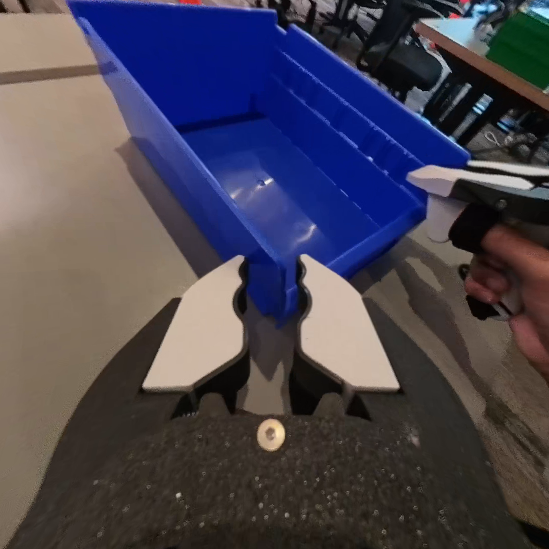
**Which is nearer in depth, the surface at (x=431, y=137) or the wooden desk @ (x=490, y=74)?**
The surface at (x=431, y=137).

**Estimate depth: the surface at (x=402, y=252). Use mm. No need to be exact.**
271 millimetres.

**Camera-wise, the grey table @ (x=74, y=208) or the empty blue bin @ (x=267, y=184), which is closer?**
The grey table.

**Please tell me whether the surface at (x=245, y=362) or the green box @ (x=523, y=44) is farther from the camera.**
The green box @ (x=523, y=44).

